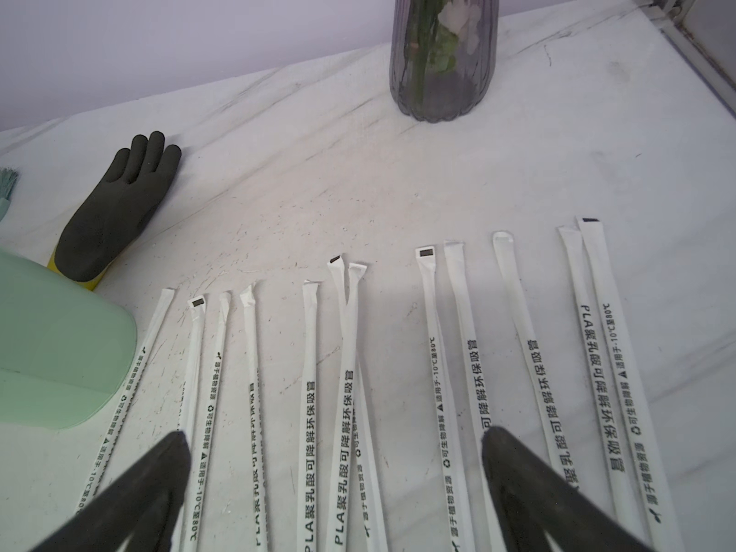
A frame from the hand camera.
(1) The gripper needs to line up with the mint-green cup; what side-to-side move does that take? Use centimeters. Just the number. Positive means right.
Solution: -19.9
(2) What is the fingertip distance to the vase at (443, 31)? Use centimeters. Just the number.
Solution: 30.7
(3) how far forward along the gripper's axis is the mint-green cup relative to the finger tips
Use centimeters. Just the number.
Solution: 8.9
